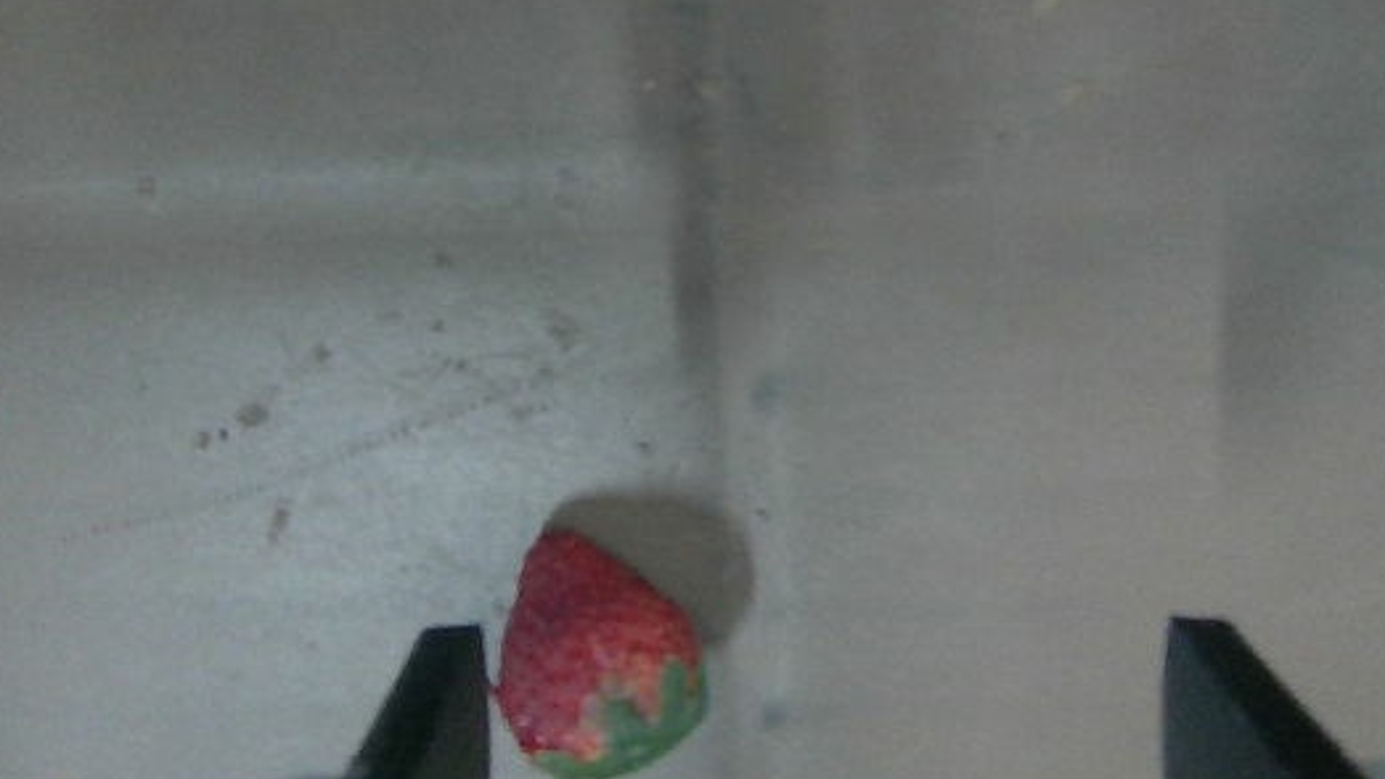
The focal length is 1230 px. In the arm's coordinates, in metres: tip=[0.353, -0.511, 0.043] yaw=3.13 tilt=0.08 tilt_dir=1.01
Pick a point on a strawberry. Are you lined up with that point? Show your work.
Strawberry: pixel (594, 661)
Where the gripper would land: (813, 538)
Gap right in the image ≈ -0.034 m
Gap up in the image ≈ -0.011 m
Image right, in the arm's axes = (cos(yaw), sin(yaw)) = (cos(3.13), sin(3.13)) = (-1.000, 0.012)
Image up, in the arm's axes = (-sin(yaw), cos(yaw)) = (-0.012, -1.000)
Move = gap right × image right + gap up × image up = -0.034 × (-1.000, 0.012) + (-0.011) × (-0.012, -1.000) = (0.034, 0.011) m
Target = tip + move = (0.353, -0.511) + (0.034, 0.011) = (0.387, -0.500) m
Distance to move = √(0.034² + 0.011²) = 0.036 m
Lined up (within 0.02 m)? 0.036 ≥ 0.02, so no
